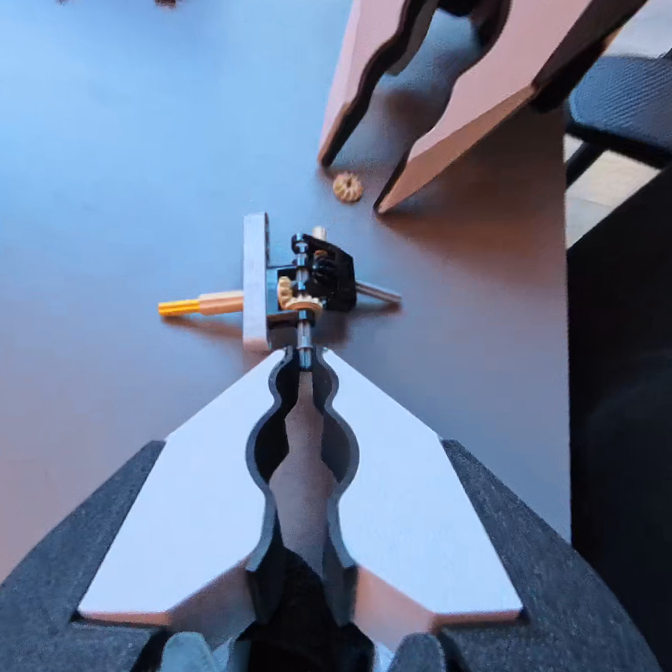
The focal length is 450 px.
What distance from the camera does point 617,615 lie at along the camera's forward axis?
0.06 m

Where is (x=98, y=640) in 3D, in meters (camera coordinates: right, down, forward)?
(-0.032, 0.041, 0.053)

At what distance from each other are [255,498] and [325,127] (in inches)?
6.46

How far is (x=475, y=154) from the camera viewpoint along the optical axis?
0.23 meters

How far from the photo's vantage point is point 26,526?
123mm

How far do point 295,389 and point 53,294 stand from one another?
0.318 ft

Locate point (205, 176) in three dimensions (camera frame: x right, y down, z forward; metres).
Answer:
(-0.054, -0.062, 0.191)

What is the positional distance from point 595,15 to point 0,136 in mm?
213

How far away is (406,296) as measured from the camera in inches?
7.37

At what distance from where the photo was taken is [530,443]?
171mm

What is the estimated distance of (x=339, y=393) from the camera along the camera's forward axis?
4.37 inches

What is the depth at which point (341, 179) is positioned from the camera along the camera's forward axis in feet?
0.66

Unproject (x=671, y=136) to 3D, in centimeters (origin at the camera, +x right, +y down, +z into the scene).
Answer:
(22.2, -12.7, 33.7)

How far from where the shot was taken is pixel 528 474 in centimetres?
16.5

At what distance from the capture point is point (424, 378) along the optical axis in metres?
0.17
